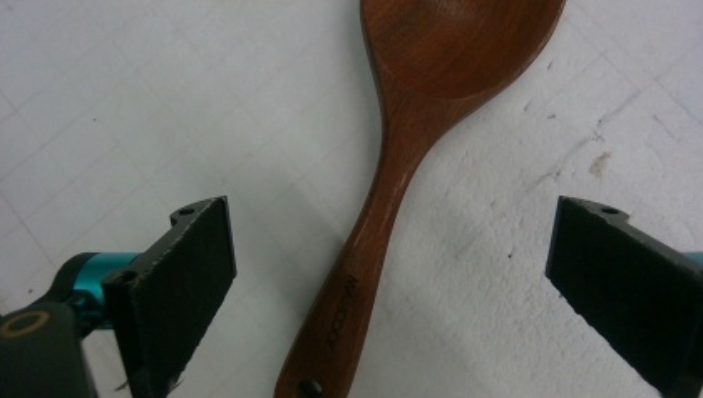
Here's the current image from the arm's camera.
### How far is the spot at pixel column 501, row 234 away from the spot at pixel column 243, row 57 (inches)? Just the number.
4.8

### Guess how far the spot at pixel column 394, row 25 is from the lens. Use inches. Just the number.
5.1

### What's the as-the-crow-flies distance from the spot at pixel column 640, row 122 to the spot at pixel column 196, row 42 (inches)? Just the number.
6.9

